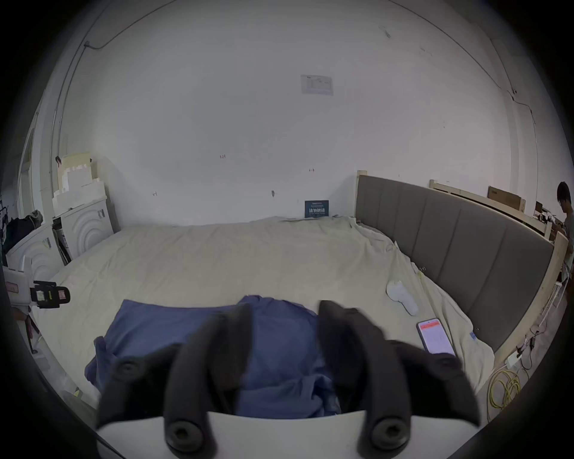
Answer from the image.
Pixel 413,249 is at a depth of 0.535m.
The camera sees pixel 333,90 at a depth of 0.908m.
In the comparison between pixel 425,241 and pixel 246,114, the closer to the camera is pixel 425,241.
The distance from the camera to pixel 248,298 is 0.446m.
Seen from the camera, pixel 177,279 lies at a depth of 0.529m.
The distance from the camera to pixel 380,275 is 0.510m.
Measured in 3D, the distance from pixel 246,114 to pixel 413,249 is 1.217m.
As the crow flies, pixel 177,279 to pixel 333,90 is 1.435m.
